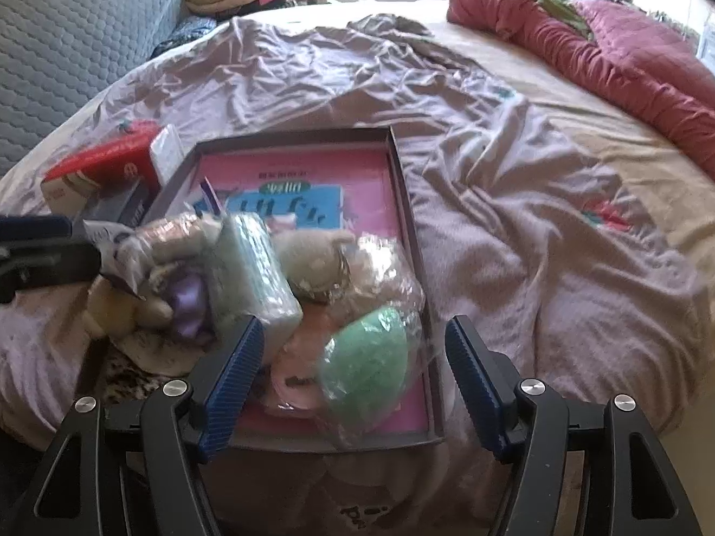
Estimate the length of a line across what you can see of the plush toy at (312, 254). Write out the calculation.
True span ~ 4.4 cm
Edge pixels: (312, 299), (313, 228)
Apparent span = sqrt((313 - 312)**2 + (299 - 228)**2) = 71 px
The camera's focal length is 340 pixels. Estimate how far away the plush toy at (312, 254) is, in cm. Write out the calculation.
Depth = focal length * true span / apparent span = 340 * 4.4 / 71 = 21.1 cm
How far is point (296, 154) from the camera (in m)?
0.355
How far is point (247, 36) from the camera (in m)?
0.704
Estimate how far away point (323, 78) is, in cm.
56.1
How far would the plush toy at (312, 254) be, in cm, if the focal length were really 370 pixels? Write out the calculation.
Depth = focal length * true span / apparent span = 370 * 4.4 / 71 = 22.9 cm
